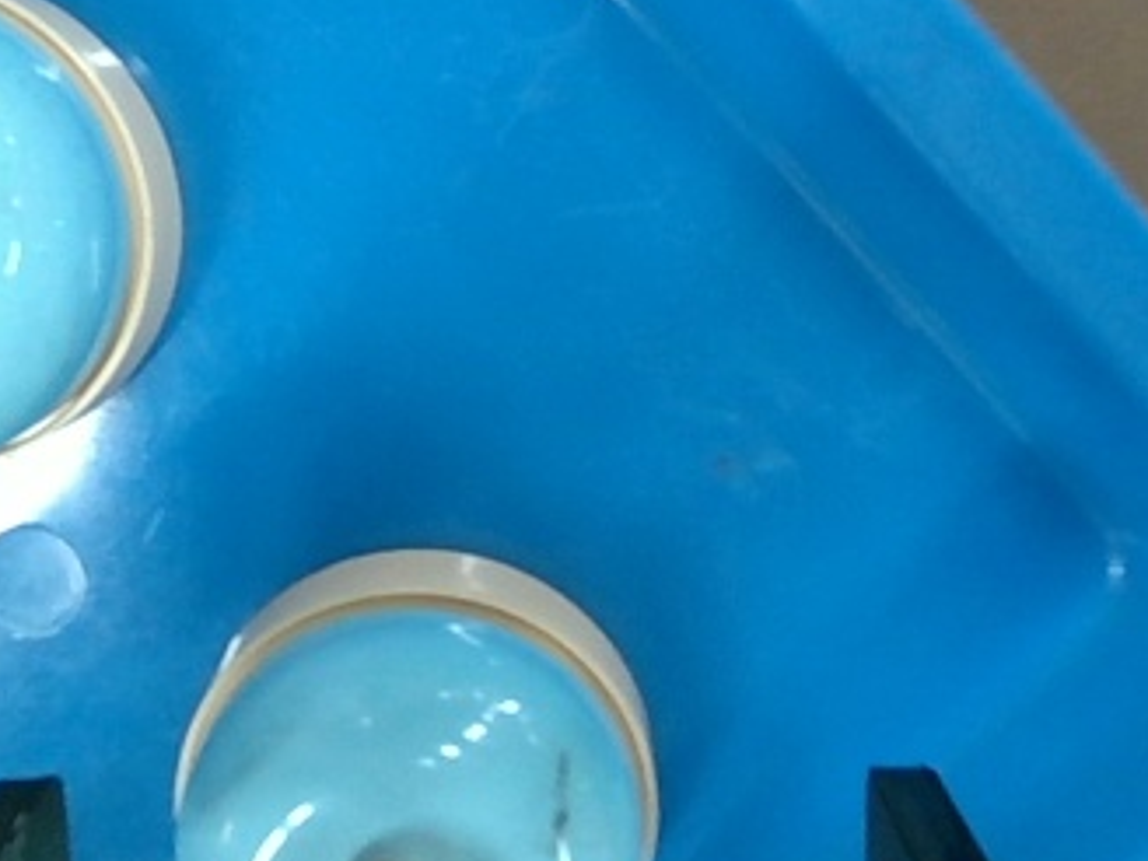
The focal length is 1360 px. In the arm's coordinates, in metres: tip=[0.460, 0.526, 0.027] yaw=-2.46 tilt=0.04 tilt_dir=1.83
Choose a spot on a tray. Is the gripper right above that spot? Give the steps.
Tray: at (656, 260)
Going straight down, the gripper lands at: (468, 795)
Offset right in the picture ≈ 0.024 m
Offset up in the picture ≈ 0.062 m
Picture right, in the arm's axes = (cos(yaw), sin(yaw)) = (cos(-2.46), sin(-2.46)) = (-0.777, -0.630)
Picture up, in the arm's axes = (-sin(yaw), cos(yaw)) = (0.630, -0.777)
Move = offset right * picture right + offset up * picture up = 0.024 * (-0.777, -0.630) + 0.062 * (0.630, -0.777) = (0.020, -0.063) m
Goal = tip + move = (0.460, 0.526) + (0.020, -0.063) = (0.480, 0.463) m
Distance to move = sqrt(0.020^2 + (-0.063)^2) = 0.066 m
Lined up (within 0.02 m)? 0.066 >= 0.02, so no
